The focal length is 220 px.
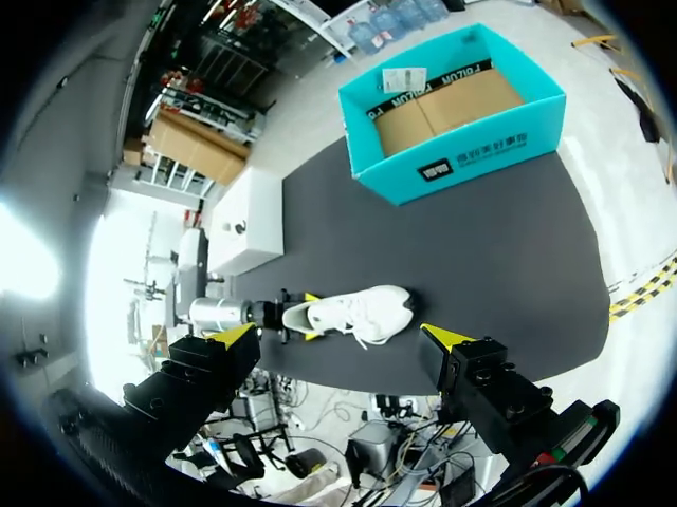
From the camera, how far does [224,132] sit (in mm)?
2898

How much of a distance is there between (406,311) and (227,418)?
227.0 centimetres

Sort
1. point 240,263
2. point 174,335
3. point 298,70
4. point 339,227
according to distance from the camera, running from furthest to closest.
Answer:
point 174,335
point 298,70
point 240,263
point 339,227

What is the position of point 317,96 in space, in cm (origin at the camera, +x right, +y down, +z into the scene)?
(-24.9, -178.8, 219.6)

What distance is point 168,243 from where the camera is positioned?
3569 mm

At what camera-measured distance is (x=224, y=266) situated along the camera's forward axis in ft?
2.54

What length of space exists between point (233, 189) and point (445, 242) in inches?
30.00

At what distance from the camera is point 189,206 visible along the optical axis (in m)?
4.20

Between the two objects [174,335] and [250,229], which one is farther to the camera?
[174,335]

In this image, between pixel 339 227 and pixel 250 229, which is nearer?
pixel 339 227

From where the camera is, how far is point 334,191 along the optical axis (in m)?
0.61

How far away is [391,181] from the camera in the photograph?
37.7 cm

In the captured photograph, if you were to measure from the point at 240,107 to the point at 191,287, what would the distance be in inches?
115.59

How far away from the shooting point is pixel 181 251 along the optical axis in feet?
5.39

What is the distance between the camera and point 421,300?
40.9cm

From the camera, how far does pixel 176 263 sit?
2654 mm

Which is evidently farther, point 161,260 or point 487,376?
point 161,260

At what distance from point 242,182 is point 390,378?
30.26 inches

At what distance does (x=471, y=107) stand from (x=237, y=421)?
9.157ft

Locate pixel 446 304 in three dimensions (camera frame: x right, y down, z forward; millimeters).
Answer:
(201, 105, 374)

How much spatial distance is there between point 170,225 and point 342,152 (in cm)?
472.1

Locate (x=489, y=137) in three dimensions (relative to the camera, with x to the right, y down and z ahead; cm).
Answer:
(23.0, -16.9, 25.6)

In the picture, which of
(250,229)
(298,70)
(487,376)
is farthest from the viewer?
(298,70)
